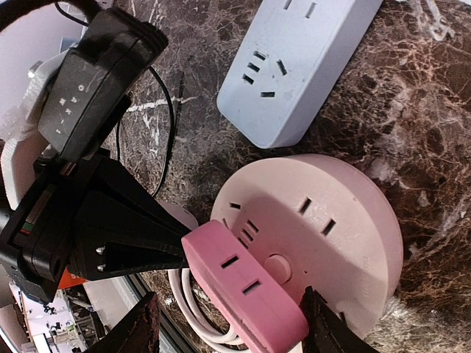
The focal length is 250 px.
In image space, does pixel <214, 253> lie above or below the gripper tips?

In the image, pixel <214, 253> is above the gripper tips.

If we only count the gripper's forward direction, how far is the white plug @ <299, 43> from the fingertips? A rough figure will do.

4 cm forward.

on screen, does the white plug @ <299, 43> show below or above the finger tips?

The white plug @ <299, 43> appears above the finger tips in the image.

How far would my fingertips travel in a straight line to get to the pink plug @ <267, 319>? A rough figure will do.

Close to 2 cm.

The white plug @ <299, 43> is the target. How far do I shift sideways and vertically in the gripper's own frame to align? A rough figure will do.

Go 3 cm right and 10 cm up.

